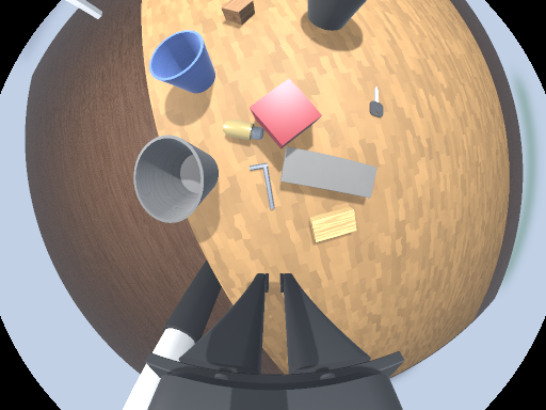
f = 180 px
The depth of the plug seen at x=242, y=129 is 7.9 in.
The depth of the hex key seen at x=267, y=182 is 9.1 in.
The depth of pixel x=334, y=38 is 7.2 in.
The depth of the cup seen at x=173, y=177 is 8.5 in.
The depth of the block seen at x=333, y=223 is 9.0 in.
The depth of pixel x=140, y=121 is 40.1 in.
The Euclidean distance from the hex key seen at x=267, y=182 to the block seen at x=333, y=223 measures 4.0 in.
